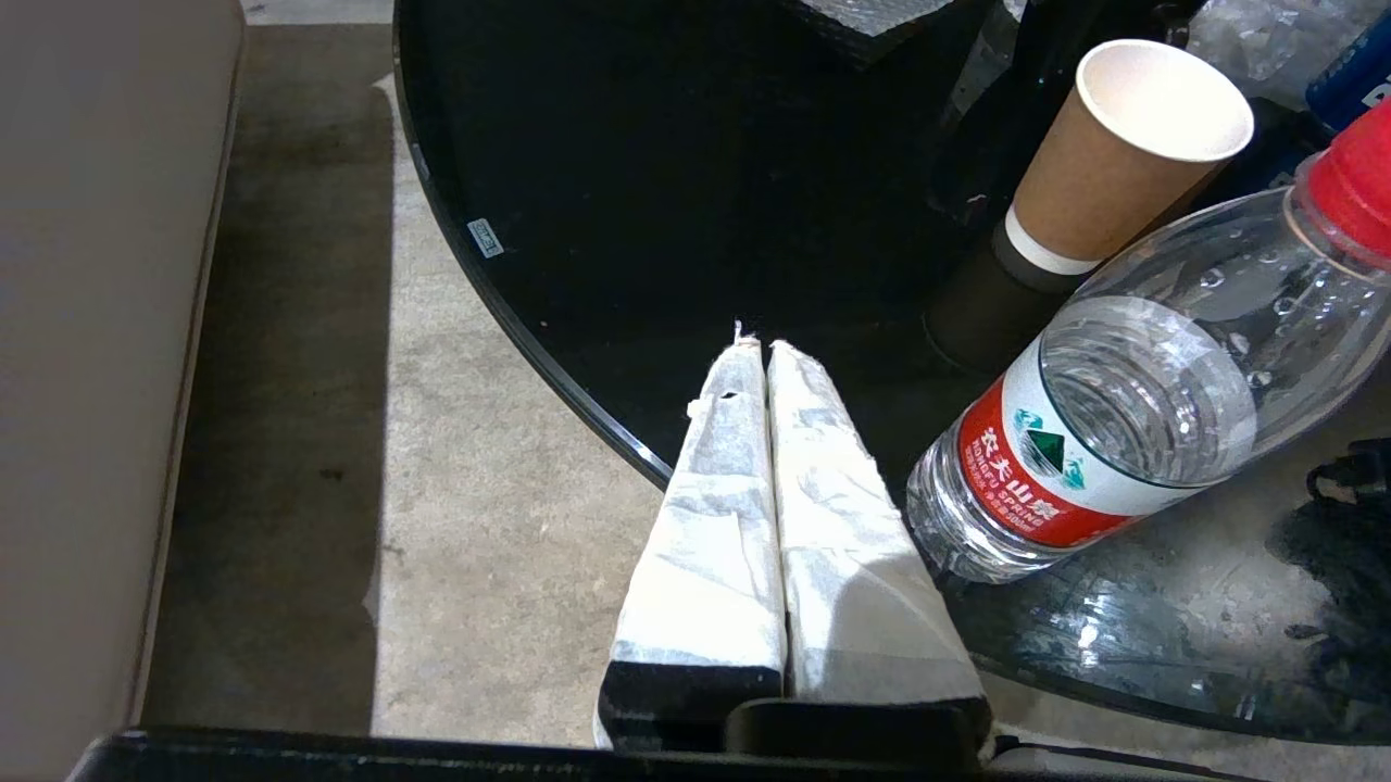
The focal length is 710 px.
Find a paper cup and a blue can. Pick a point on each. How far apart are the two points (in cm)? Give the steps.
Paper cup: at (1156, 121), depth ≈ 32.7 cm
Blue can: at (1350, 88), depth ≈ 44.0 cm
Gap in the image plane ≈ 20.7 cm
Depth gap = 44.0 - 32.7 = 11.3 cm
Straight-line distance = √(gap in the image plane² + depth gap²) = √(20.7² + 11.3²) = 23.6 cm
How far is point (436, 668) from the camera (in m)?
0.657
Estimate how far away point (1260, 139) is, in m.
0.456
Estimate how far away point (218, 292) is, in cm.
82.4
